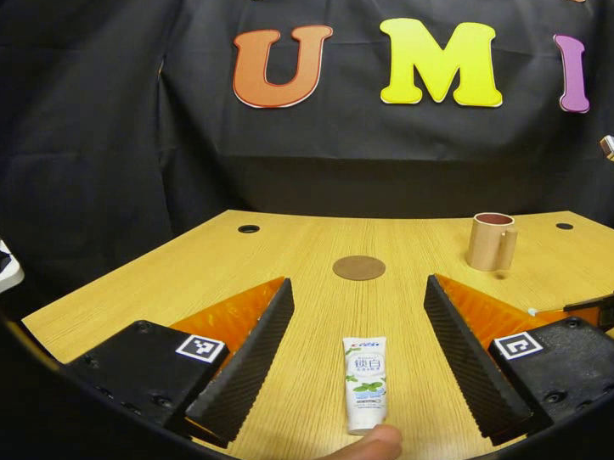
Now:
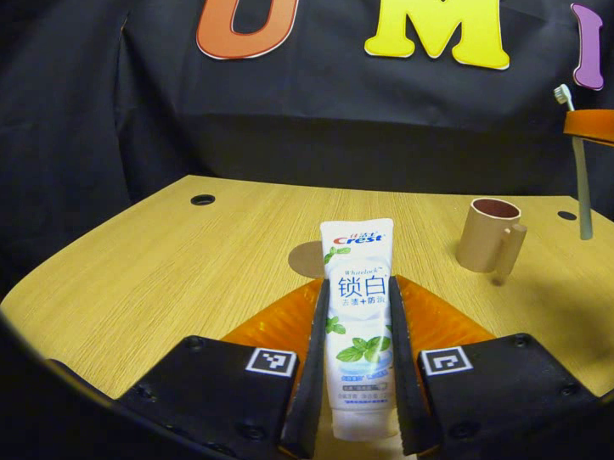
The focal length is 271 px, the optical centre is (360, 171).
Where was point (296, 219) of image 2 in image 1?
[334, 240]
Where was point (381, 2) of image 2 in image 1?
[392, 55]
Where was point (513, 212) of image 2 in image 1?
[508, 220]
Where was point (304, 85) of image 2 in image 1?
[332, 130]
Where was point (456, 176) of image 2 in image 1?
[465, 201]
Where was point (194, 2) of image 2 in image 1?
[227, 50]
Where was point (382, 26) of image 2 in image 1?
[394, 77]
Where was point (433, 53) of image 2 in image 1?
[438, 97]
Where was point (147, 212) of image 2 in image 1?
[198, 237]
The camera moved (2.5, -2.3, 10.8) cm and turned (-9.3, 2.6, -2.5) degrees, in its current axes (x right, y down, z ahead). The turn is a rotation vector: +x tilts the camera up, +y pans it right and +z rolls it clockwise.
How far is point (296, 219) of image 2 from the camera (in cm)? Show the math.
Match in image 1: (334, 240)
Lens distortion: too large to triangulate
Estimated depth ≈ 46.6 cm
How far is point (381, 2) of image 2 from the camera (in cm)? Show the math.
Match in image 1: (392, 55)
Lens distortion: too large to triangulate
Estimated depth ≈ 49.7 cm
